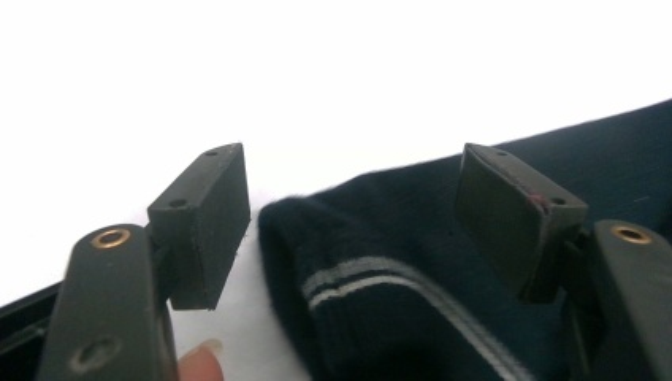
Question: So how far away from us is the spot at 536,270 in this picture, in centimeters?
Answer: Roughly 7.9 centimeters from the viewpoint.

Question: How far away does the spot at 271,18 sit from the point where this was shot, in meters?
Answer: Looks like 0.187 meters.

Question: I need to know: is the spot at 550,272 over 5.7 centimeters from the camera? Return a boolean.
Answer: true

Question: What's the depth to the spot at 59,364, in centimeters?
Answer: Estimated at 4.6 centimeters.

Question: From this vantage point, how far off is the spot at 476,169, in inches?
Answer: The spot at 476,169 sits about 4.0 inches away.

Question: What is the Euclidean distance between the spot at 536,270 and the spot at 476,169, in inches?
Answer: About 1.3 inches.

